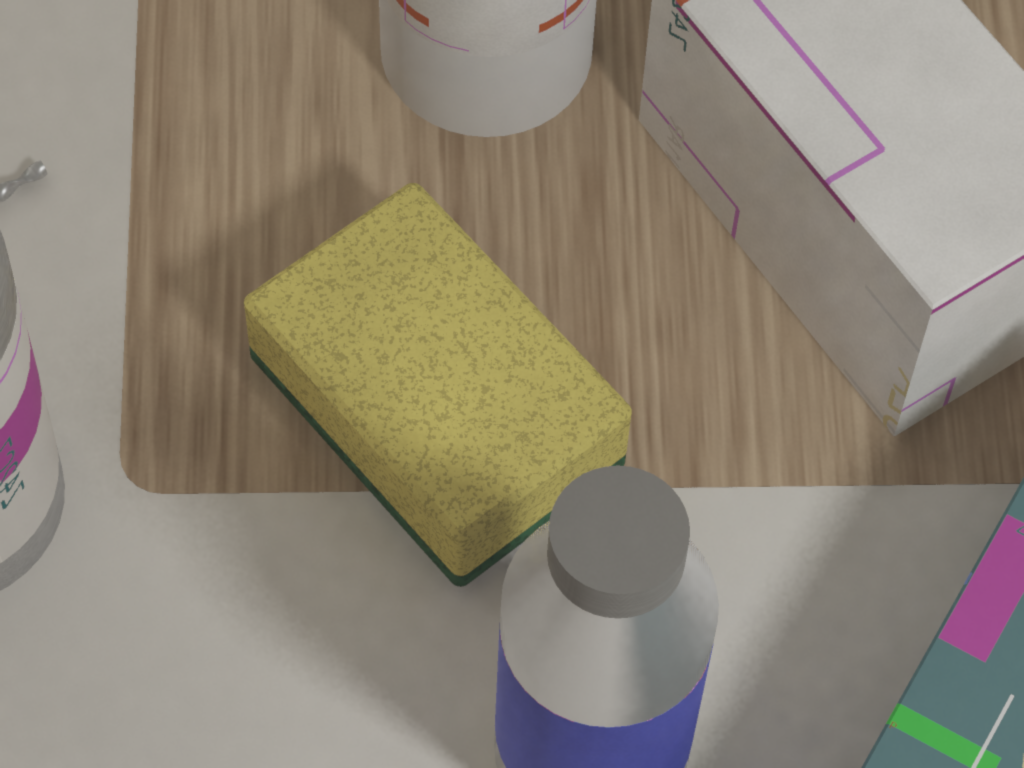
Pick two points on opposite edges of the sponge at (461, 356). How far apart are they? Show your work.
Real span ~ 6.4 cm
Edge pixels: (344, 461), (527, 298)
Span in the image = sqrt((527 - 344)**2 + (461 - 298)**2) = 245 px
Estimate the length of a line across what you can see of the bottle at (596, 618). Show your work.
Real span ~ 4.8 cm
Edge pixels: (500, 614), (716, 624)
Span in the image = sqrt((716 - 500)**2 + (624 - 614)**2) = 216 px
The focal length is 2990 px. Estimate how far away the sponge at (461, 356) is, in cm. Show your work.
Depth = focal length * real span / span in the image = 2990 * 6.4 / 245 = 78.1 cm
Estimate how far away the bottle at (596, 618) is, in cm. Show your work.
Depth = focal length * real span / span in the image = 2990 * 4.8 / 216 = 66.4 cm
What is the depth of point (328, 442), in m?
0.785
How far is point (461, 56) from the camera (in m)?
0.799
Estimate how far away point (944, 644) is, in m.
0.699
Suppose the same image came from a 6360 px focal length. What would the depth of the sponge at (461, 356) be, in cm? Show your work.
Depth = focal length * real span / span in the image = 6360 * 6.4 / 245 = 166.1 cm
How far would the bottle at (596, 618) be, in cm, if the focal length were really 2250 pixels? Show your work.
Depth = focal length * real span / span in the image = 2250 * 4.8 / 216 = 50.0 cm
